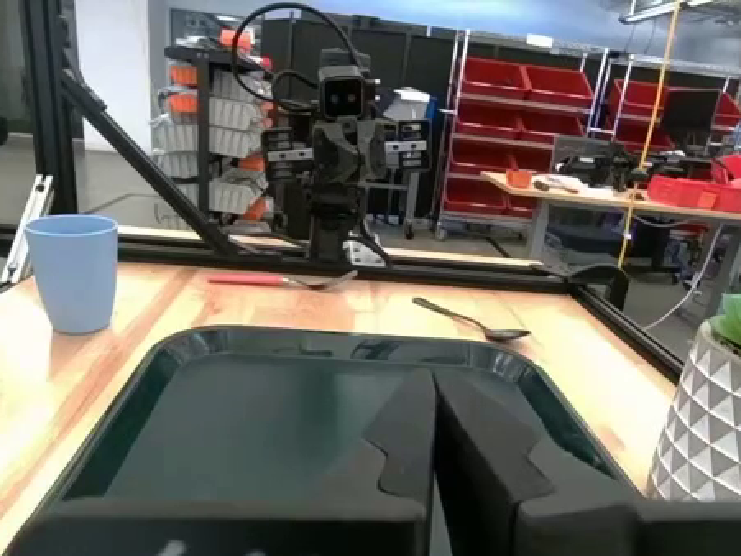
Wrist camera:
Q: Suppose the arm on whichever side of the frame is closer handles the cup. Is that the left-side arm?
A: yes
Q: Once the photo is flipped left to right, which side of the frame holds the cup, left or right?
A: right
